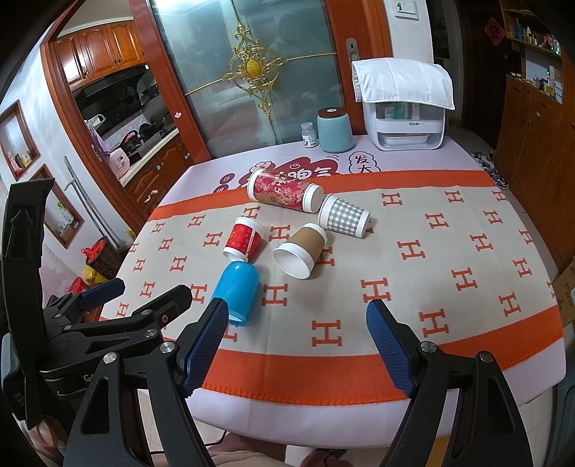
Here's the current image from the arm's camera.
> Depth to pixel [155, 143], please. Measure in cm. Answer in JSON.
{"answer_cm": 150.5}
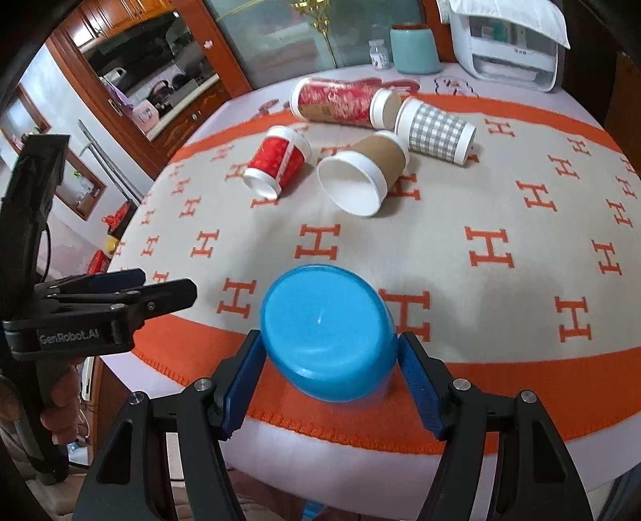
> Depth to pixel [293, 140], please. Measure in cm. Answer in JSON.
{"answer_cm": 27.8}
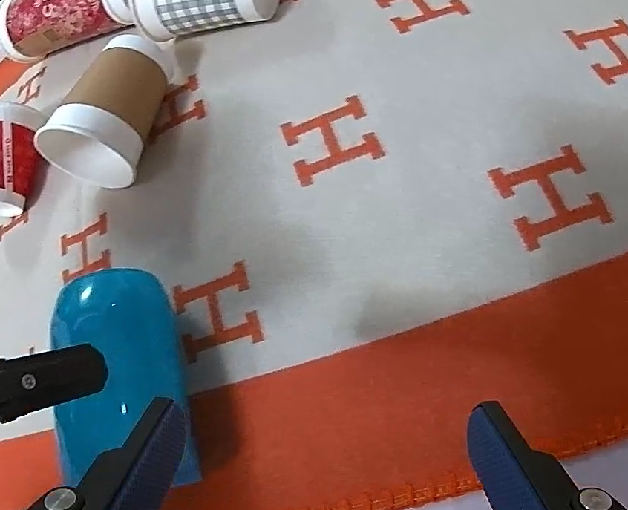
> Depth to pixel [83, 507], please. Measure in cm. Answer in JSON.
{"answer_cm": 7.2}
